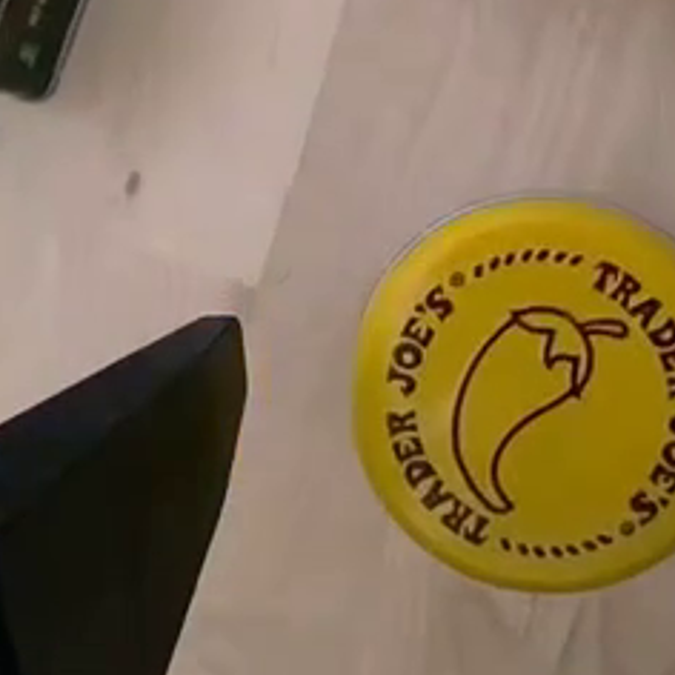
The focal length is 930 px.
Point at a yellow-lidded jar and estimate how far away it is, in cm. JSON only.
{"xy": [547, 387], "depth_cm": 10.9}
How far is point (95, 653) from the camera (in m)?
0.074
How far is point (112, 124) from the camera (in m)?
0.226
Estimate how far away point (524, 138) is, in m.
0.218
